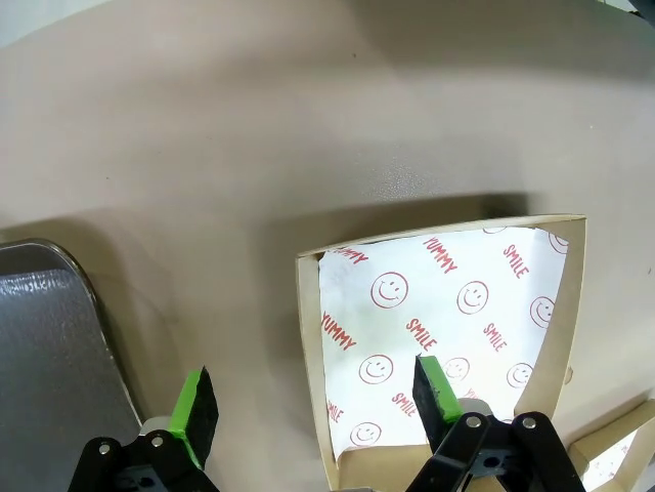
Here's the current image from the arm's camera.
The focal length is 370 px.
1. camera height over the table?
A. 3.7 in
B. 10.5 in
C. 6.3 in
C.
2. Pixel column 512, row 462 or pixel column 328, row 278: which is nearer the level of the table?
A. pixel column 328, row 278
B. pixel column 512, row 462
A.
